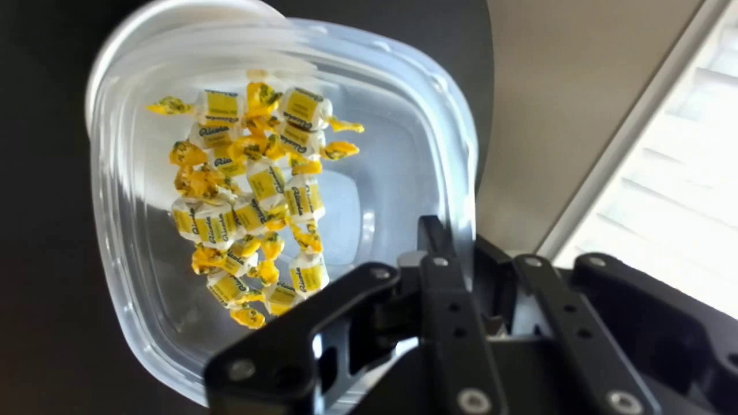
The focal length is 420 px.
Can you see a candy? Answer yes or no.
yes
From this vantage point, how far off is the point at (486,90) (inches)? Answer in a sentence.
It's about 24.5 inches away.
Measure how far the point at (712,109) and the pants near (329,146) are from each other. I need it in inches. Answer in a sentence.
I don't see any pants in this image.
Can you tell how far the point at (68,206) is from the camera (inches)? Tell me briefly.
12.6 inches from the camera.
